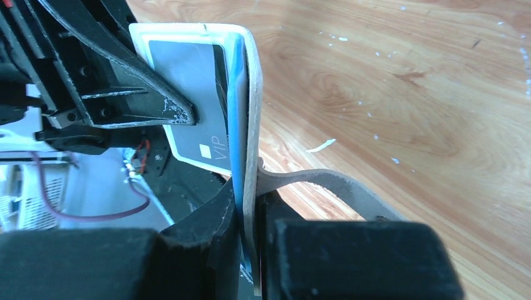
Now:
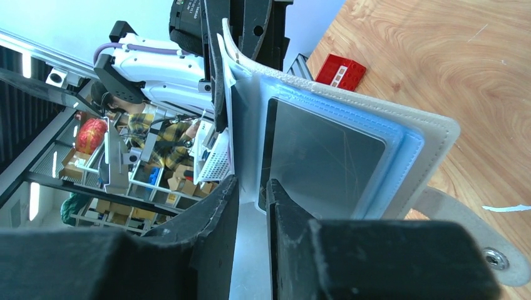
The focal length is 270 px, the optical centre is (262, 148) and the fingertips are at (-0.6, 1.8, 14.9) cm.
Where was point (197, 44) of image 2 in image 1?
out of view
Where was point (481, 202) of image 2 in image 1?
[304, 147]
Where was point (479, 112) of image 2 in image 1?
[279, 74]
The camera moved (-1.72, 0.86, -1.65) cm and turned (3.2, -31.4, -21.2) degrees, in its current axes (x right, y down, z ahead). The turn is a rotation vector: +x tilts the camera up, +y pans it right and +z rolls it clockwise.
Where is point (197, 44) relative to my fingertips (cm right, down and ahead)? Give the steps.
In image 1: out of view, so can't triangulate
Depth ≈ 30.8 cm
Right of the camera ≈ -7.5 cm
Down from the camera ≈ -12.0 cm
From the fingertips = (right, down, depth) - fingertips = (-7.5, -12.0, 30.8) - (-0.6, 1.8, 14.9) = (-6.9, -13.8, 15.9) cm
Between the fingers? no
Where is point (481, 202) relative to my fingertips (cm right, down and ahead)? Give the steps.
In image 1: (304, 147)
Lens distortion: small
With the camera's turn undone = (304, 147) rotated by (-3.2, 31.4, 21.2) degrees = (480, 217)
Parallax in y = 217 - 202 = 15 px
Pixels from centre = 217 - 148 = 69 px
Depth = (focal length · move down - pixels from centre · move ahead) / parallax = (270 · 0.86 - 69 · (-1.65)) / 15 = (232.2 - (-113.85)) / 15 = 346.05 / 15 = 23.1 cm
Right of the camera ≈ 19.0 cm
Down from the camera ≈ 4.7 cm
From the fingertips = (right, down, depth) - fingertips = (19.0, 4.7, 23.1) - (-0.6, 1.8, 14.9) = (19.6, 2.9, 8.2) cm
Between the fingers? no
